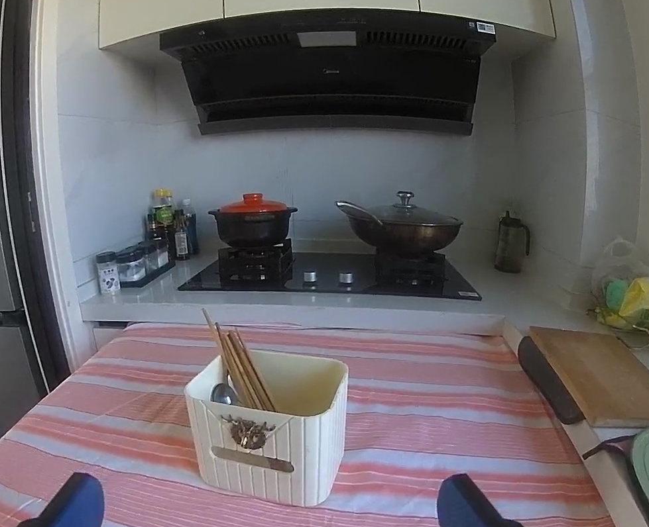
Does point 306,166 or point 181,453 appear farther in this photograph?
point 306,166

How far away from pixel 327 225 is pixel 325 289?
0.47m

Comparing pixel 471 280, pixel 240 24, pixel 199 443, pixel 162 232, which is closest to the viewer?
pixel 199 443

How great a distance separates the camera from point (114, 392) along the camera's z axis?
591mm

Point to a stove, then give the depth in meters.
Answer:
[329,277], 1.075 meters

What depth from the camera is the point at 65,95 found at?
2.685 ft

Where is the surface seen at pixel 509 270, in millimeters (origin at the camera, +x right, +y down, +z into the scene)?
(604, -3, 1240)

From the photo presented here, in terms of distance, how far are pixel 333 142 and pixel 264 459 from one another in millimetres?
1149

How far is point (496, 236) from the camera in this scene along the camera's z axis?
1349mm

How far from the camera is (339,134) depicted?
1337mm

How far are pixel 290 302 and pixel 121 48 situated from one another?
0.92 metres

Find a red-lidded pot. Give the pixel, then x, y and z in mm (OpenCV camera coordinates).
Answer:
(252, 218), at (-187, -124, 1073)

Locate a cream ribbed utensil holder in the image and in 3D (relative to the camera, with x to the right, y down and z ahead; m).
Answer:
(270,430), at (-0.050, 0.158, 0.362)

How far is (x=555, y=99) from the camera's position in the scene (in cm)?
94.0

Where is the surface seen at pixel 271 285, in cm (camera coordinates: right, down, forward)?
(-13.1, 5.3, 100.7)

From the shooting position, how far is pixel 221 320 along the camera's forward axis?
34.48 inches

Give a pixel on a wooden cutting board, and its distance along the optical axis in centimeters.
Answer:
(608, 374), 52.9 centimeters

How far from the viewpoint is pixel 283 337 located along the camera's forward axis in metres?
0.82

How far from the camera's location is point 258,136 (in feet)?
4.44

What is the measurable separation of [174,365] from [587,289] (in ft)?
3.18

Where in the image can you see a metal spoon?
(224, 393)

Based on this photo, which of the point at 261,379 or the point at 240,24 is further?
the point at 240,24
